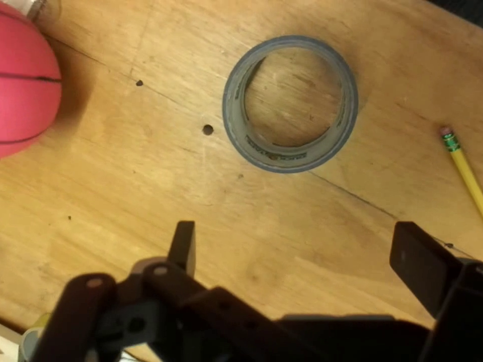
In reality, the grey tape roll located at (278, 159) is 89 millimeters wide.
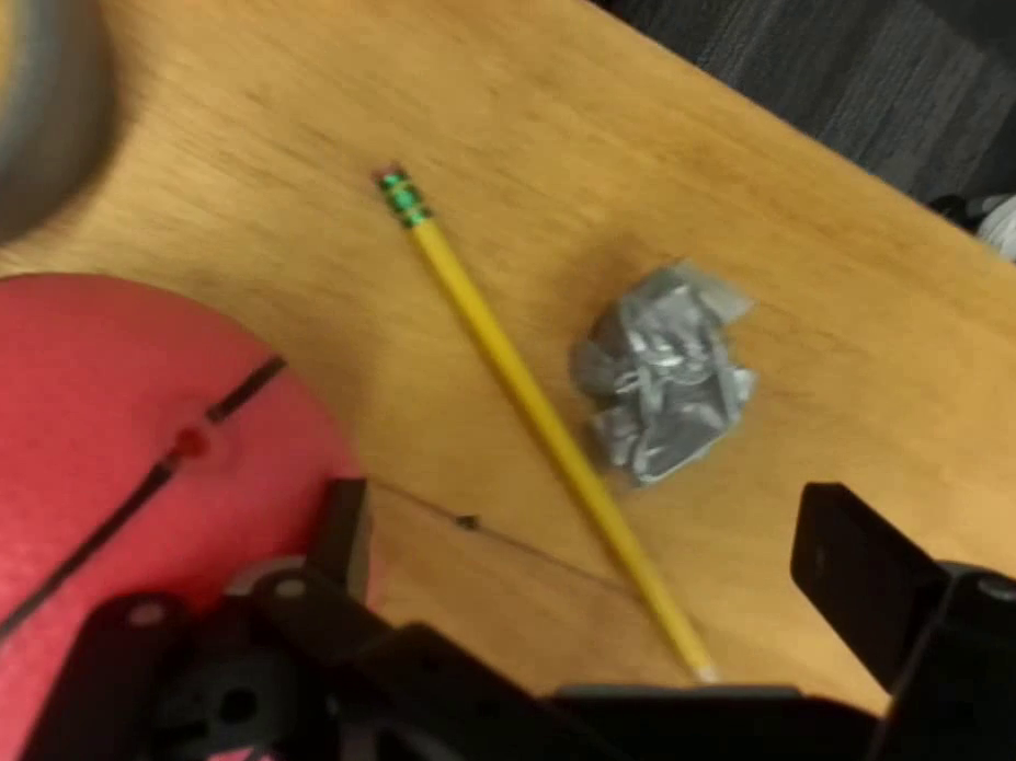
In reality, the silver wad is 53 millimeters wide.
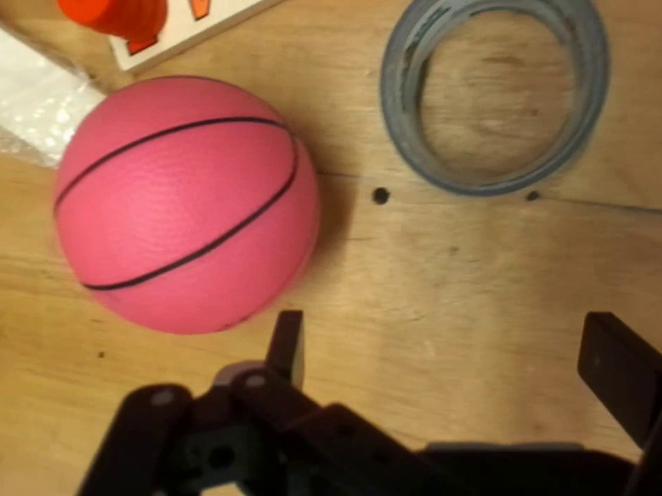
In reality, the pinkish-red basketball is 107 millimeters wide.
